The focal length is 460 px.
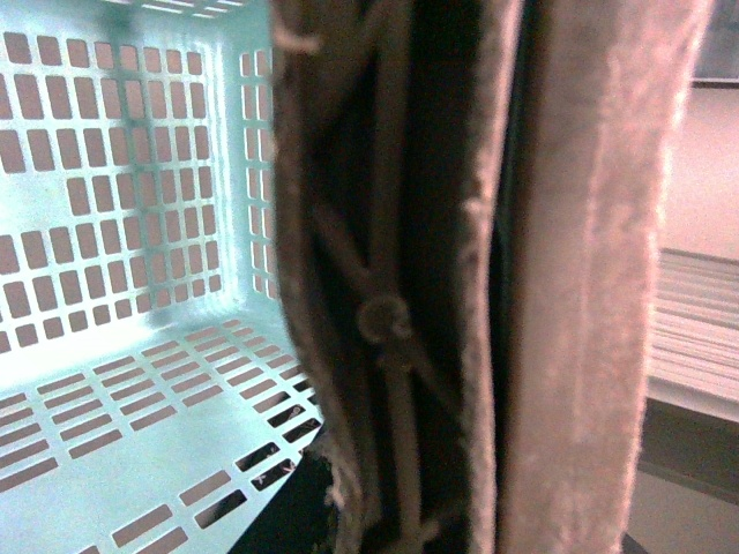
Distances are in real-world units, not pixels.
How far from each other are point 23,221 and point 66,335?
0.076m

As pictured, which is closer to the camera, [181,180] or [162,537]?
[162,537]

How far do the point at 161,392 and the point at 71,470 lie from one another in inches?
2.42

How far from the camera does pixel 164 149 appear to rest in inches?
11.79

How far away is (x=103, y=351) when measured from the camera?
1.008ft

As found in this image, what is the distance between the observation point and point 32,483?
22.5cm

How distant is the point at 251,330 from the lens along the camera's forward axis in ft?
1.125

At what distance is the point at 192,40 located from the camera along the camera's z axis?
0.942 ft

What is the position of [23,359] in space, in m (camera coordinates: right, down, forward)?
(-0.211, 0.046, 0.279)

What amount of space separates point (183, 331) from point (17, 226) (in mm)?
120

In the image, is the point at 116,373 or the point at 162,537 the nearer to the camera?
the point at 162,537

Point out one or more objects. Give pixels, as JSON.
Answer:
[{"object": "brown basket handle", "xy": [381, 312]}]

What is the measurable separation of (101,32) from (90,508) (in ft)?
0.821

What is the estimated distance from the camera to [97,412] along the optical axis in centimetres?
26.5

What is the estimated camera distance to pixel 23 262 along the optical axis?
0.869ft

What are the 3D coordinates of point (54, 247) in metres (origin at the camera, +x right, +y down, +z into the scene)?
(-0.188, -0.022, 0.273)

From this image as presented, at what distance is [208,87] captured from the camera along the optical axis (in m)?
0.305
